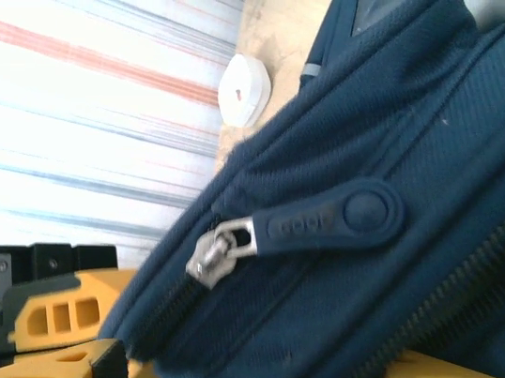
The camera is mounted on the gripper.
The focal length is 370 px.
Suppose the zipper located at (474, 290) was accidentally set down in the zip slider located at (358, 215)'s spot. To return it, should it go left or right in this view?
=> right
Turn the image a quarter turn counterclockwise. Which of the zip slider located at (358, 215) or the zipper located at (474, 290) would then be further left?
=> the zip slider
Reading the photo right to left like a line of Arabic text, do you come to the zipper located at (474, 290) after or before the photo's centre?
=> before
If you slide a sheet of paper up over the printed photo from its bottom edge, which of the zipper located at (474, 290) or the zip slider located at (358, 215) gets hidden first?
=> the zipper
